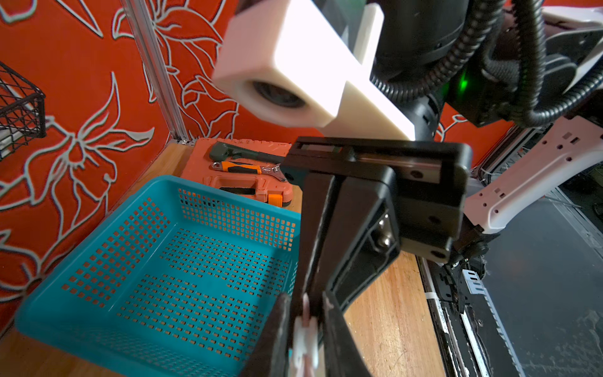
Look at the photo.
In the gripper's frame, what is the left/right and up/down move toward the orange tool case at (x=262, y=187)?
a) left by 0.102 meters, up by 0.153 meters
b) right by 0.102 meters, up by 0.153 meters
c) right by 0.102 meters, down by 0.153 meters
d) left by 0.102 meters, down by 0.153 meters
d
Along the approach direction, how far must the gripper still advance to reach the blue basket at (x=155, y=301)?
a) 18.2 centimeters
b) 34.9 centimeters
a
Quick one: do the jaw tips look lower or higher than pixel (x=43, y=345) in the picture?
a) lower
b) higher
b
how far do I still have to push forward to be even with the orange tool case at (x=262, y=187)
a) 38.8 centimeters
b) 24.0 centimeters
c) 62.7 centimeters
a
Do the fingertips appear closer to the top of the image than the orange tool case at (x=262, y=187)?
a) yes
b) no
b
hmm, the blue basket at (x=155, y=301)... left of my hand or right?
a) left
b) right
a
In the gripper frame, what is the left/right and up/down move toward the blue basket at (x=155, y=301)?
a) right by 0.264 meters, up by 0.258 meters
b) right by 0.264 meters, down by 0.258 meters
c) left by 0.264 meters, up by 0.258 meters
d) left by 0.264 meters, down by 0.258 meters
d
